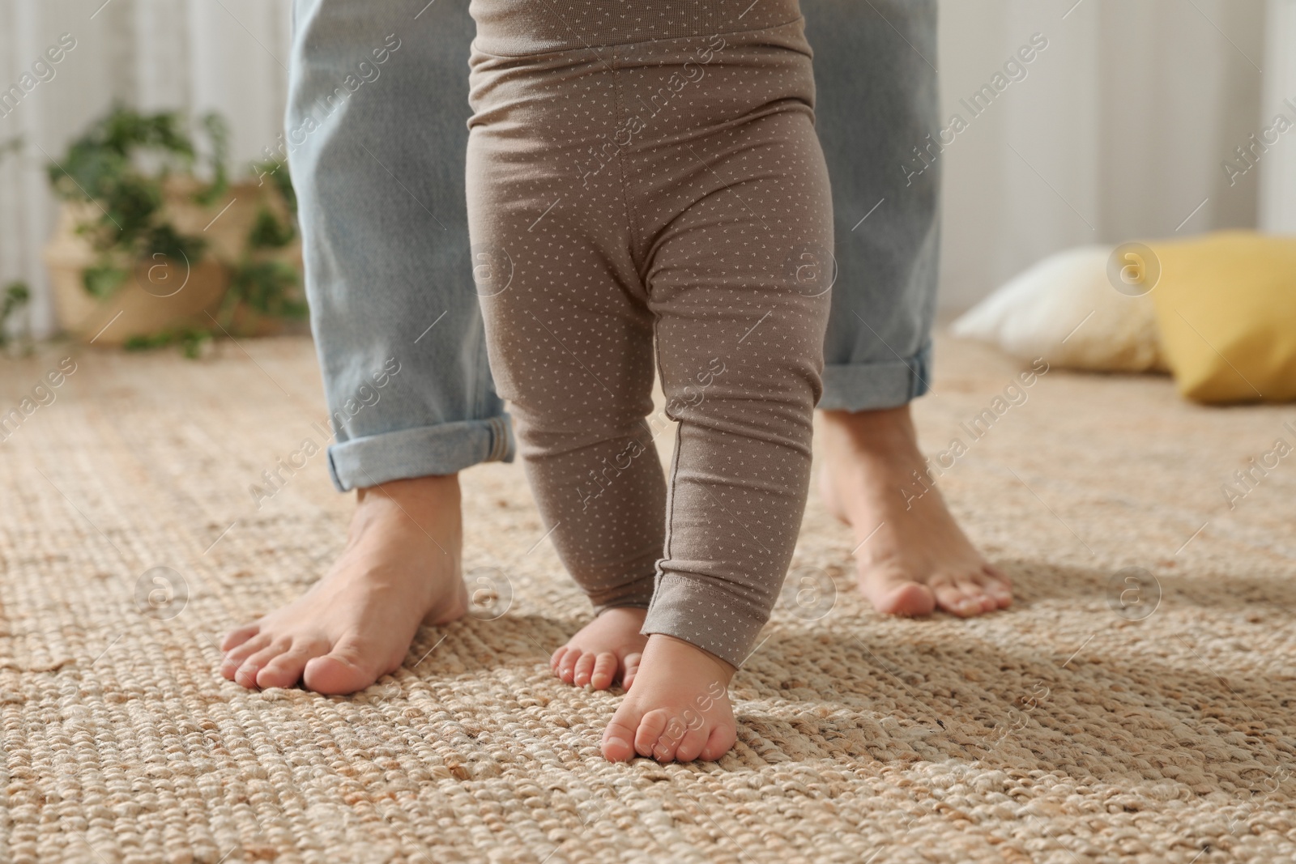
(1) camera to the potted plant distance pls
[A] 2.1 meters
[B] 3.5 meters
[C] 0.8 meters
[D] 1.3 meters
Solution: A
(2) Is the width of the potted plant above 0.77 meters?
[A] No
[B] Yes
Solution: A
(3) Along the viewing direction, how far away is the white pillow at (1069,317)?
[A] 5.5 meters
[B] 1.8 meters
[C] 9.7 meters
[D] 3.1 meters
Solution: B
